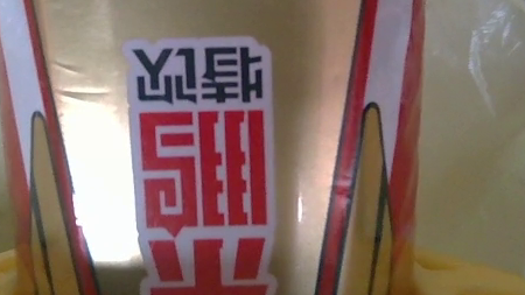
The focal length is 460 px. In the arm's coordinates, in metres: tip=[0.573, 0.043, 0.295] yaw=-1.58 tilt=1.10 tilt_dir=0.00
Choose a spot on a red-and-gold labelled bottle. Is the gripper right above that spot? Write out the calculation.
Red-and-gold labelled bottle: pixel (207, 106)
Going straight down, the gripper lands at: (216, 268)
Offset right in the image ≈ 0.000 m
Offset up in the image ≈ 0.003 m
Image right, in the arm's axes = (cos(yaw), sin(yaw)) = (cos(-1.58), sin(-1.58)) = (-0.009, -1.000)
Image up, in the arm's axes = (-sin(yaw), cos(yaw)) = (1.000, -0.009)
Move = offset right · image right + offset up · image up = 0.000 · (-0.009, -1.000) + 0.003 · (1.000, -0.009) = (0.003, 0.000) m
Target = tip + move = (0.573, 0.043) + (0.003, 0.000) = (0.576, 0.043) m
Distance to move = √(0.003² + 0.000²) = 0.003 m
Lined up (within 0.02 m)? 0.003 < 0.02, so yes
